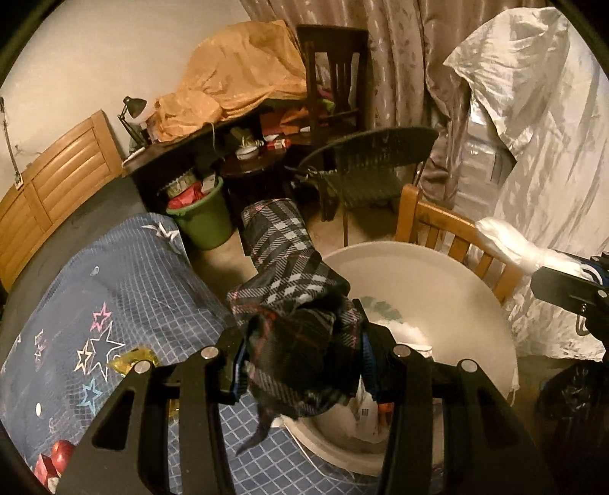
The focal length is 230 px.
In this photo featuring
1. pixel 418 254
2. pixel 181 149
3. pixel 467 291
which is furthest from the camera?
pixel 181 149

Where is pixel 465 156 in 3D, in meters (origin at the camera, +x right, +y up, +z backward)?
(0.482, 0.289, -0.547)

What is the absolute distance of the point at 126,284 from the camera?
0.347m

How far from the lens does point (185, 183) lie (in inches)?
39.88

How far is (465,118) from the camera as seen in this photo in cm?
62.1

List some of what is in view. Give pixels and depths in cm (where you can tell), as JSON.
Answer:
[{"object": "big white bucket", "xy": [456, 289], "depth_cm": 24.6}, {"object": "dark plaid cloth", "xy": [286, 262], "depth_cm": 10.8}, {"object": "yellow wrapper", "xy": [133, 358]}, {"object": "blue star-print bedspread", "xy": [113, 304], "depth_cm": 30.8}]

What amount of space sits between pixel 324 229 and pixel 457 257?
87.5 cm

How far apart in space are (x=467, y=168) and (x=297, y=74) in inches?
35.89

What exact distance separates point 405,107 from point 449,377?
3.489 ft

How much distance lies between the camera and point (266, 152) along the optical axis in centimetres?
90.1

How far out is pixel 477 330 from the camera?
0.213 metres

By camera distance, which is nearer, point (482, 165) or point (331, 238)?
point (482, 165)

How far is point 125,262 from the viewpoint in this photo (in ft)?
1.327

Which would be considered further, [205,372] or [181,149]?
[181,149]

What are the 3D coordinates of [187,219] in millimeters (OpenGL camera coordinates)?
(-592, 163, -1049)

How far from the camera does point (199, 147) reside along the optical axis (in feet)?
3.370

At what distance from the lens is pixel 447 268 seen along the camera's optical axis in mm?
252

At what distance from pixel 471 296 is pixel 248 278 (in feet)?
3.101
